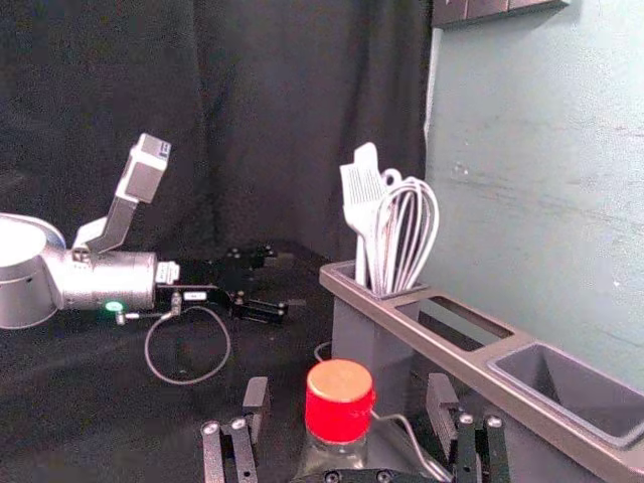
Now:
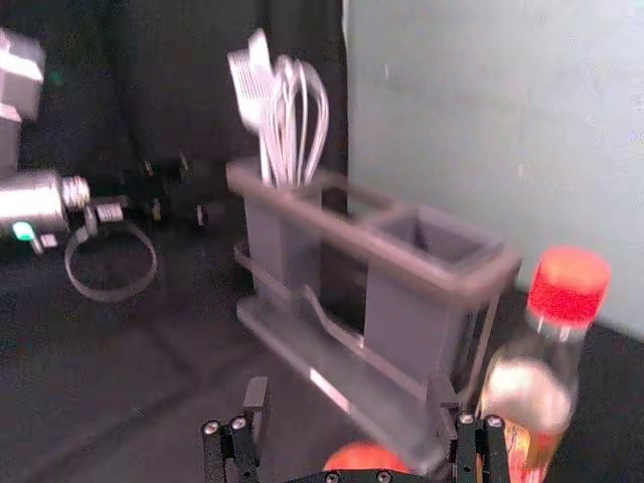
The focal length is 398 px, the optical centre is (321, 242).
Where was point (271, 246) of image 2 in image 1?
[359, 353]
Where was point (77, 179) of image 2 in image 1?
[172, 262]
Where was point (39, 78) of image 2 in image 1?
[163, 169]
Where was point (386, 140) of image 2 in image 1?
[461, 238]
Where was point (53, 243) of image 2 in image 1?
[135, 316]
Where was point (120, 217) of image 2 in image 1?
[204, 300]
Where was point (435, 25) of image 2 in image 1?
[520, 133]
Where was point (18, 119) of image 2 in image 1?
[137, 202]
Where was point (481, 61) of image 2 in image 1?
[570, 171]
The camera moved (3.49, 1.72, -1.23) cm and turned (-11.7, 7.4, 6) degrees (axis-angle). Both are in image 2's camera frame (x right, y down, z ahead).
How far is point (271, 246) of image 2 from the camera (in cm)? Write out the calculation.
In image 1: (359, 353)
Lens distortion: small
With the camera's turn undone = (359, 353) rotated by (11.7, -7.4, -6) degrees = (314, 267)
Disparity in x = 314 - 271 = 43 px
Pixels from centre = 314 - 321 = -7 px
Depth = (focal length * move right - pixels from centre * move ahead) / disparity = (398 * 3.49 - (-7) * (-1.23)) / 43 = (1389.02 - 8.61) / 43 = 1380.41 / 43 = 32.1 cm
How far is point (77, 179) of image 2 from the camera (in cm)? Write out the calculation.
In image 1: (172, 262)
Lens distortion: small
With the camera's turn undone = (172, 262) rotated by (11.7, -7.4, -6) degrees = (108, 198)
Disparity in x = 108 - 77 = 31 px
Pixels from centre = 108 - 321 = -213 px
Depth = (focal length * move right - pixels from centre * move ahead) / disparity = (398 * 3.49 - (-213) * (-1.23)) / 31 = (1389.02 - 261.99) / 31 = 1127.03 / 31 = 36.4 cm
